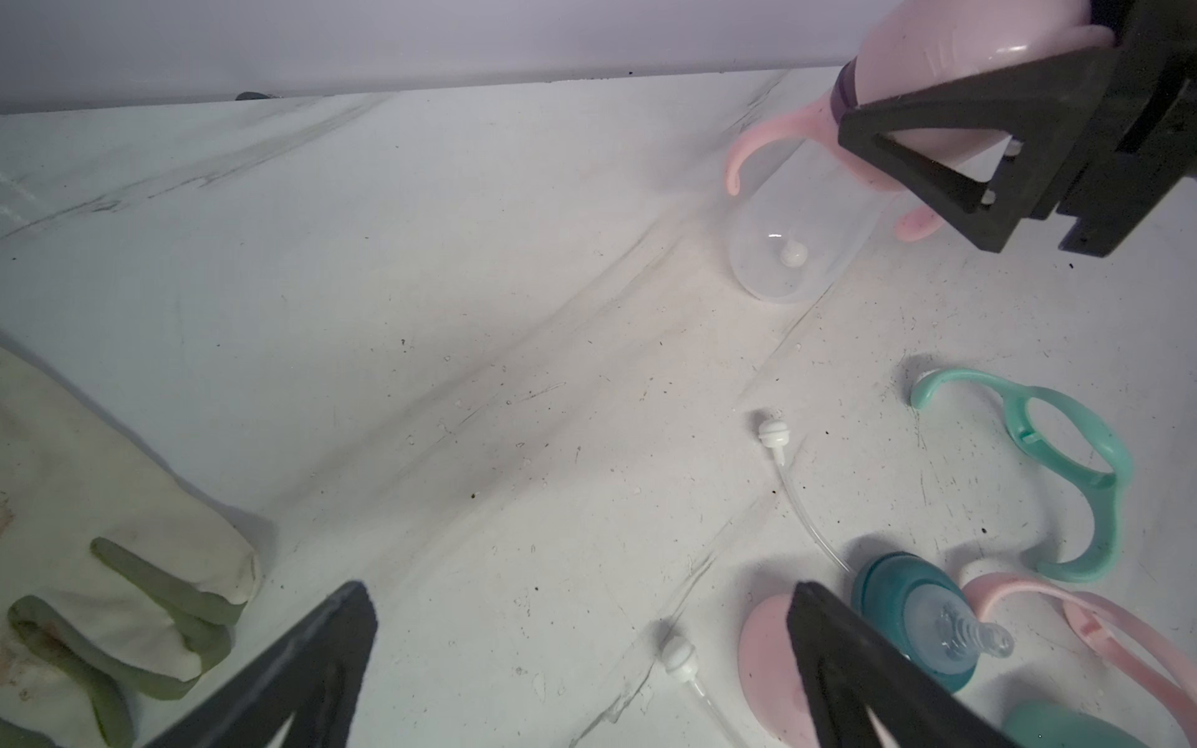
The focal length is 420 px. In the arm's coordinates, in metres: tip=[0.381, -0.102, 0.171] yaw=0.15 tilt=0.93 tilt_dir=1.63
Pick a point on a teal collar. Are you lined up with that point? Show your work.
Teal collar: pixel (906, 608)
Where the gripper would land if lowered vertically: (556, 595)
Gap right in the image ~ 0.187 m
Gap up in the image ~ -0.006 m
Image right, in the arm's axes = (cos(yaw), sin(yaw)) = (cos(0.15), sin(0.15)) = (0.989, 0.149)
Image up, in the arm's axes = (-sin(yaw), cos(yaw)) = (-0.149, 0.989)
Move = gap right * image right + gap up * image up = 0.187 * (0.989, 0.149) + (-0.006) * (-0.149, 0.989) = (0.186, 0.022) m
Target = tip + move = (0.381, -0.102) + (0.186, 0.022) = (0.567, -0.080) m
Distance to move = sqrt(0.186**2 + 0.022**2) = 0.187 m
Lined up (within 0.02 m)? 0.187 >= 0.02, so no
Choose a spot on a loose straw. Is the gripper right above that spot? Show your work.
Loose straw: pixel (775, 434)
Where the gripper would land if lowered vertically: (556, 595)
Gap right in the image ~ 0.136 m
Gap up in the image ~ 0.086 m
Image right, in the arm's axes = (cos(yaw), sin(yaw)) = (cos(0.15), sin(0.15)) = (0.989, 0.149)
Image up, in the arm's axes = (-sin(yaw), cos(yaw)) = (-0.149, 0.989)
Move = gap right * image right + gap up * image up = 0.136 * (0.989, 0.149) + 0.086 * (-0.149, 0.989) = (0.122, 0.105) m
Target = tip + move = (0.381, -0.102) + (0.122, 0.105) = (0.503, 0.003) m
Distance to move = sqrt(0.122**2 + 0.105**2) = 0.161 m
Lined up (within 0.02 m)? 0.161 >= 0.02, so no
